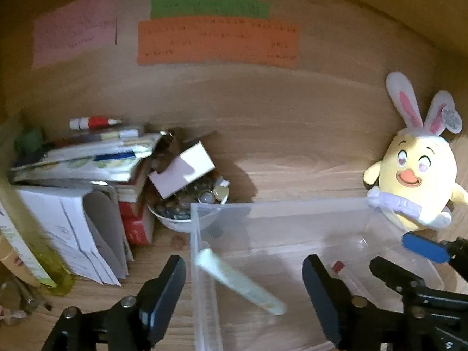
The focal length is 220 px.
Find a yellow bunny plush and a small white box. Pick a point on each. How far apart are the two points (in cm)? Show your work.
Yellow bunny plush: pixel (417, 180), depth: about 25.9 cm
Small white box: pixel (183, 170), depth: about 23.6 cm
Offset in the image plane: about 34.2 cm
Depth offset = 25.9 - 23.6 = 2.3 cm
Total distance = sqrt(offset in the image plane^2 + depth offset^2) = sqrt(34.2^2 + 2.3^2) = 34.3 cm
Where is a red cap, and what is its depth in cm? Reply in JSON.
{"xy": [338, 266], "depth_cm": 24.4}
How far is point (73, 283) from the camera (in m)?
0.199
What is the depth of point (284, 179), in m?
0.363
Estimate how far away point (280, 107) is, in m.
0.284
